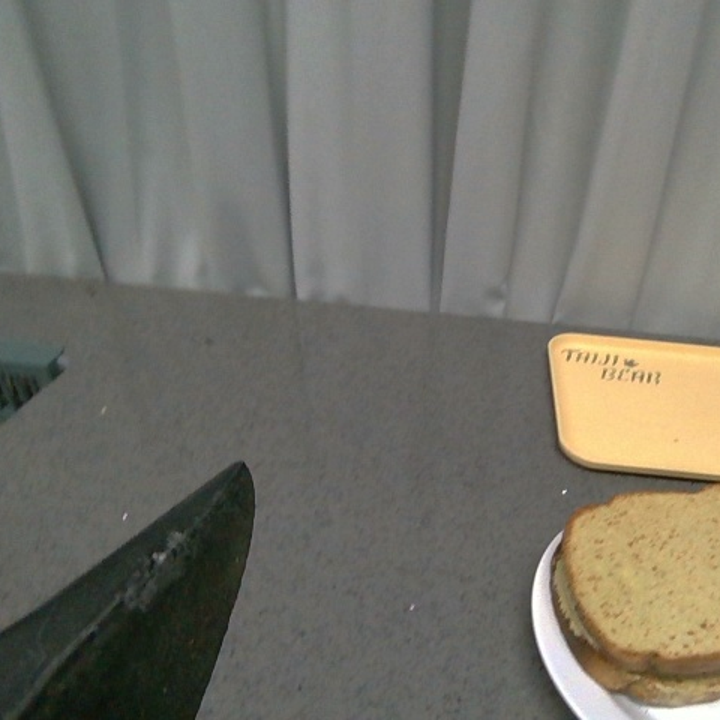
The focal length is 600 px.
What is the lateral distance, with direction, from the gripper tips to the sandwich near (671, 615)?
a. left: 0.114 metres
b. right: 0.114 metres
b
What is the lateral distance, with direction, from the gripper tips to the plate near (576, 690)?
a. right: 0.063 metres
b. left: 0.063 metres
a
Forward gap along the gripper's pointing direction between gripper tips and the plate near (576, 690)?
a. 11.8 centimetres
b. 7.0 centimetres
a
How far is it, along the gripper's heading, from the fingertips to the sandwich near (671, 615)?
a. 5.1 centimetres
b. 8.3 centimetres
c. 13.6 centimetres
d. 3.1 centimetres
c
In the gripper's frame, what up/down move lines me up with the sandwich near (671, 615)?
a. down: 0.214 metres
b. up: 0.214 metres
a
